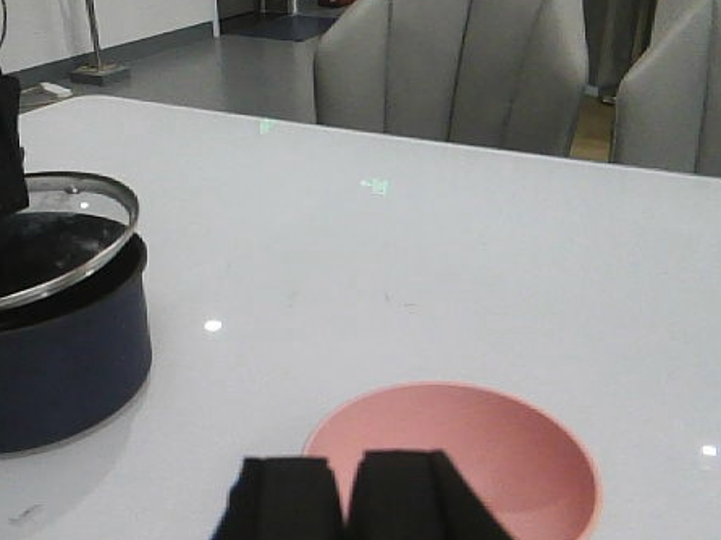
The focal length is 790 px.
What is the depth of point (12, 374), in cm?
43.1
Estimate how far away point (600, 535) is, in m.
0.41
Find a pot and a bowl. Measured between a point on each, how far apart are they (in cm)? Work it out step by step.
Pot: at (10, 364), depth ≈ 42.7 cm
Bowl: at (522, 464), depth ≈ 40.2 cm
Gap across the image ≈ 27.2 cm
Depth gap = 42.7 - 40.2 = 2.5 cm
Straight-line distance = √(gap across the image² + depth gap²) = √(27.2² + 2.5²) = 27.3 cm
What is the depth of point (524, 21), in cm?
132.0
